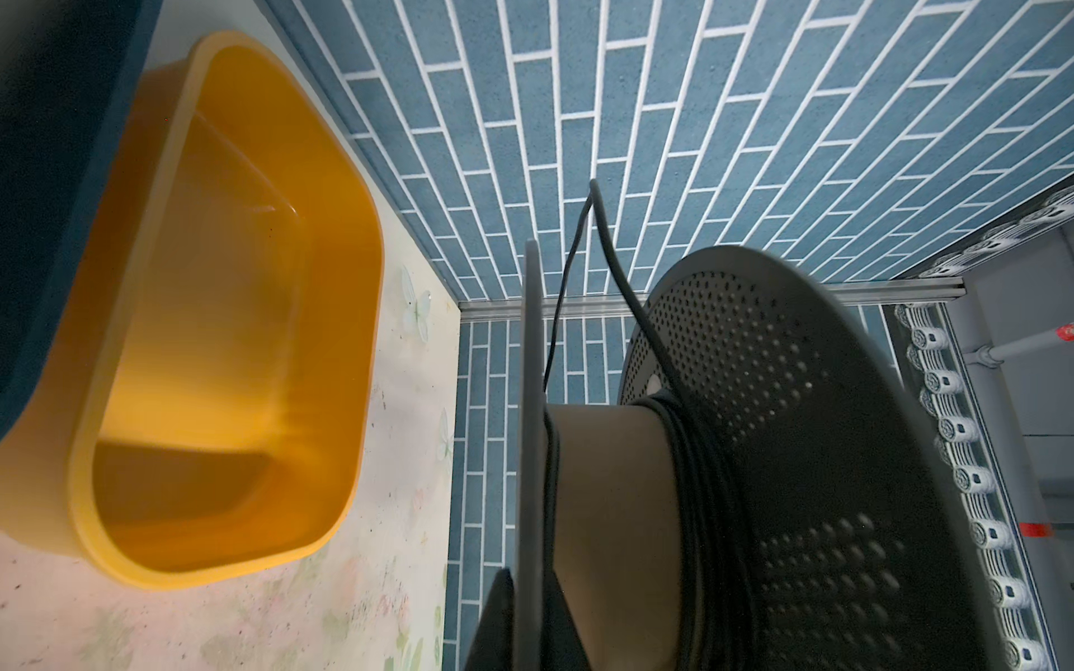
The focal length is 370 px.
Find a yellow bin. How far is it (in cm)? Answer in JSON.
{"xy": [180, 450], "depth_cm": 20.8}
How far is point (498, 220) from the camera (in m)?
0.557
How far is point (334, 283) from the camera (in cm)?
30.5
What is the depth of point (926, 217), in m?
0.534
